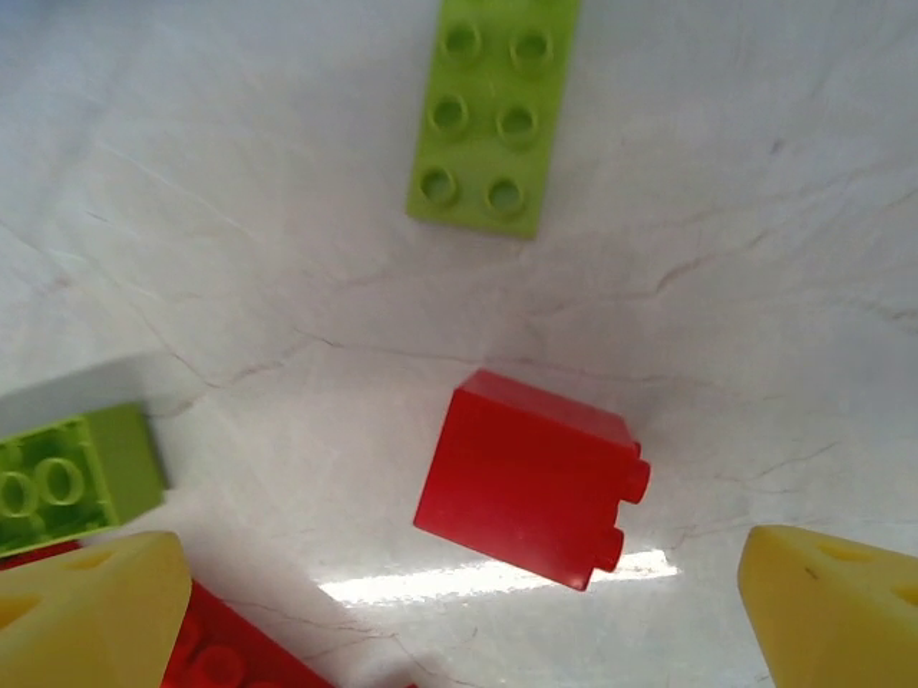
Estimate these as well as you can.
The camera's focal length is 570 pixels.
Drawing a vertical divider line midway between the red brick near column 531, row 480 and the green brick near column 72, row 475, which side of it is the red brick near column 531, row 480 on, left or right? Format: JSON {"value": "right"}
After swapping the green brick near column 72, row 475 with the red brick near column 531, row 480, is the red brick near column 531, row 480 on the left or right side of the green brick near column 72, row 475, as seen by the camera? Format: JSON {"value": "left"}
